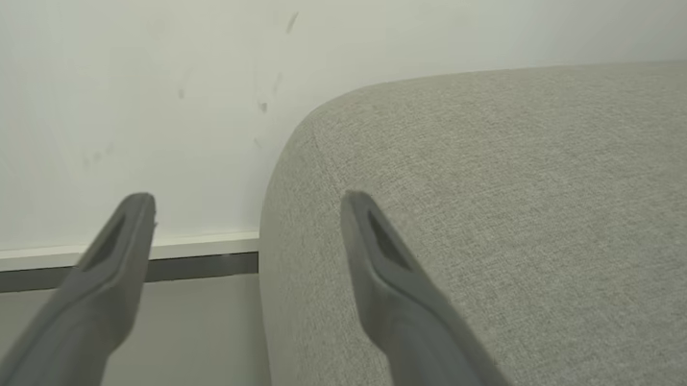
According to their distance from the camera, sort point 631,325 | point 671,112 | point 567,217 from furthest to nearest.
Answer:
point 671,112
point 567,217
point 631,325

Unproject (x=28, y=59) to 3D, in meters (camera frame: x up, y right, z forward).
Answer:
(0.136, -0.316, 0.421)

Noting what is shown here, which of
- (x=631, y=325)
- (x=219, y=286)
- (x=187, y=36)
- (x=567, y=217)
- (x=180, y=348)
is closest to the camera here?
(x=631, y=325)

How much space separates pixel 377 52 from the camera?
1.678ft

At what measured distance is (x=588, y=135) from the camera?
0.28m

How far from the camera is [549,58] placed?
565 mm

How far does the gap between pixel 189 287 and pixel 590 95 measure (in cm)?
49.5

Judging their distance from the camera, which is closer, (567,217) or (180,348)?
(567,217)

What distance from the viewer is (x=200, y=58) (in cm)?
46.6

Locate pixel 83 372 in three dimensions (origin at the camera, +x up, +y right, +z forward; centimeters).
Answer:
(-3.0, -4.2, 7.0)

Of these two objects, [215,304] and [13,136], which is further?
[215,304]

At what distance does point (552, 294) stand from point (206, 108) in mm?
404

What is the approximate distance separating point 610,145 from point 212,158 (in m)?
0.39

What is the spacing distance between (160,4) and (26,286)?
412 millimetres

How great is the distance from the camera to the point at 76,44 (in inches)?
16.81

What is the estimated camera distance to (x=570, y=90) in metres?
0.34

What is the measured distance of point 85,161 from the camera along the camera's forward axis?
1.622ft

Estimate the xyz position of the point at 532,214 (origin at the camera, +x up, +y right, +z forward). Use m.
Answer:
(-0.010, 0.084, 0.227)

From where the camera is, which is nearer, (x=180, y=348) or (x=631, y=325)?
(x=631, y=325)

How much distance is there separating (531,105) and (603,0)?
0.31 metres

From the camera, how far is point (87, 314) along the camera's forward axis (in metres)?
0.07

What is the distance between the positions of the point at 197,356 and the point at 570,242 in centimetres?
44.5

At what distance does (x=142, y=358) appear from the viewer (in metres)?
0.51
